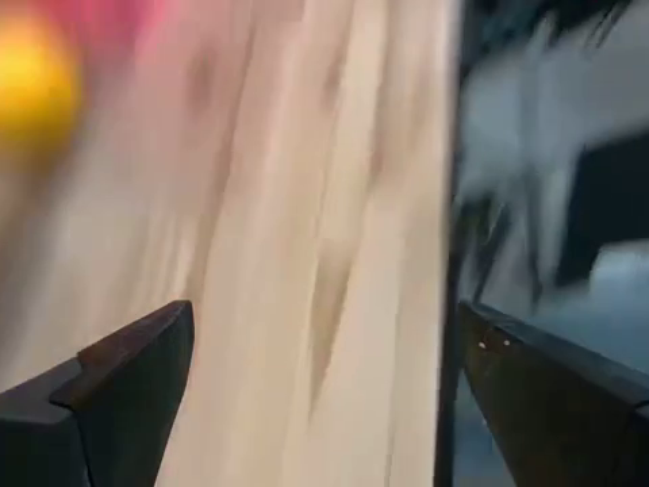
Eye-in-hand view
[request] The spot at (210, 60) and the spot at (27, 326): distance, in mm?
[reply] 215 mm
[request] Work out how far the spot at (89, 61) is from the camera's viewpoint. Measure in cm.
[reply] 26.0 cm
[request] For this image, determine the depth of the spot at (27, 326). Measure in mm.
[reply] 213 mm
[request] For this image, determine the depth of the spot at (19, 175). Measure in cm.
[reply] 22.5 cm
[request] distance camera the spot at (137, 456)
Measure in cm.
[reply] 7.3 cm
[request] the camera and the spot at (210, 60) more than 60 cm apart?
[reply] Nope
